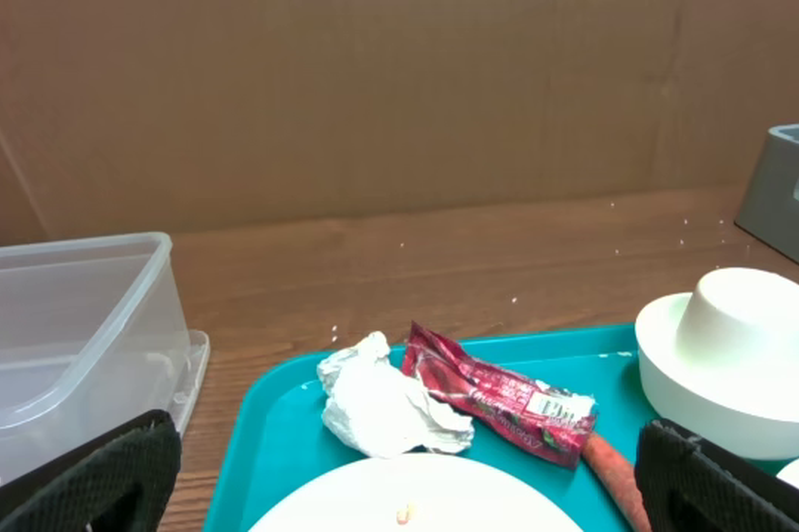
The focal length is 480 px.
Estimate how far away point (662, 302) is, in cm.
32.2
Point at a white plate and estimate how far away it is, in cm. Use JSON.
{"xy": [465, 495], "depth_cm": 24.7}
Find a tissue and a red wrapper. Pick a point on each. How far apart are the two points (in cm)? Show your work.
Tissue: pixel (383, 415), depth ≈ 28.0 cm
Red wrapper: pixel (537, 414), depth ≈ 29.7 cm
Gap across the image ≈ 9.5 cm
Depth gap = 29.7 − 28.0 = 1.7 cm
Total distance = √(gap across the image² + depth gap²) = √(9.5² + 1.7²) = 9.7 cm
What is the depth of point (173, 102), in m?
0.536
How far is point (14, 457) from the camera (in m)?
0.207
